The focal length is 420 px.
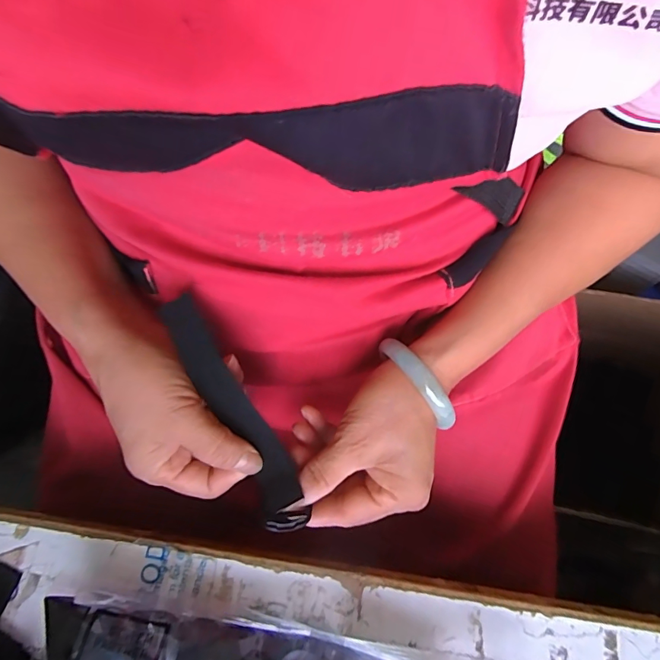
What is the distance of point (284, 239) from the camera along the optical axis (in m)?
0.241

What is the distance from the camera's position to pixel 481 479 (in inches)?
13.45

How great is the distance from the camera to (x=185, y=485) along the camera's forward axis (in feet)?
0.850

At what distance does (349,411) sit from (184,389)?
0.322 ft

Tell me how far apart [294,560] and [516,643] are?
0.145 metres

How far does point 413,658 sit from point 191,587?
14.4cm

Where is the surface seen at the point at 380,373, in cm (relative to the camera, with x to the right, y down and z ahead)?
(3.1, 2.7, 25.9)

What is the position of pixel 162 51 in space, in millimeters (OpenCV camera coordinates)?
(-56, -94, 142)

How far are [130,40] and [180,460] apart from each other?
0.704 ft

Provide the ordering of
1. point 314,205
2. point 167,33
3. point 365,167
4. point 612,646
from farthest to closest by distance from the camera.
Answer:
point 612,646 → point 314,205 → point 365,167 → point 167,33

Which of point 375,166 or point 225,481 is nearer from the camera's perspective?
point 375,166

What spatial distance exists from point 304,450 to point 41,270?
0.665 ft

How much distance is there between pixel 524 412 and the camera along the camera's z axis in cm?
34.4

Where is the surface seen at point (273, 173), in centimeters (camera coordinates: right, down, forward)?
(-2.9, -8.1, 21.6)

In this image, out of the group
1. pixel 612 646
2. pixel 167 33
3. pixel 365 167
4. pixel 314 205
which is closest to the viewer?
pixel 167 33

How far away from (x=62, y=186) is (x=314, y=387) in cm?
23.2

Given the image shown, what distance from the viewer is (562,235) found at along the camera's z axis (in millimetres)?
271

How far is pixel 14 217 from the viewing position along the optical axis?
0.272m

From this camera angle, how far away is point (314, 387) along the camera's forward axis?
341 mm

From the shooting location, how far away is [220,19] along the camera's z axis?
13.8 cm

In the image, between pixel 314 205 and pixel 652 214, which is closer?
pixel 314 205

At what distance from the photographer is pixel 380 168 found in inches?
7.29

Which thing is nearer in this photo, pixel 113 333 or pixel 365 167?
pixel 365 167
